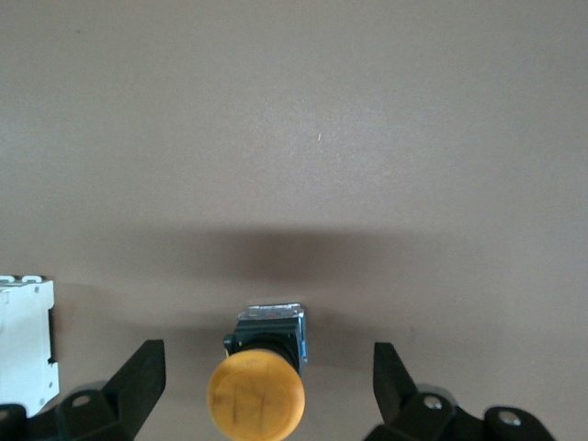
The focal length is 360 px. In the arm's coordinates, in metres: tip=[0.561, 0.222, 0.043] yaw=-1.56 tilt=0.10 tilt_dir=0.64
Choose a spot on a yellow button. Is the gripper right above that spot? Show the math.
Yellow button: pixel (256, 397)
Where the gripper would land: (272, 351)
Offset right in the image ~ -0.003 m
Offset up in the image ~ -0.007 m
Image right, in the arm's axes = (cos(yaw), sin(yaw)) = (cos(-1.56), sin(-1.56)) = (0.011, -1.000)
Image up, in the arm's axes = (-sin(yaw), cos(yaw)) = (1.000, 0.011)
Move = offset right * image right + offset up * image up = -0.003 * (0.011, -1.000) + (-0.007) * (1.000, 0.011) = (-0.007, 0.003) m
Goal = tip + move = (0.561, 0.222) + (-0.007, 0.003) = (0.554, 0.225) m
Length of the move = sqrt((-0.007)**2 + 0.003**2) = 0.008 m
Lined up (within 0.02 m)? 0.008 < 0.02, so yes
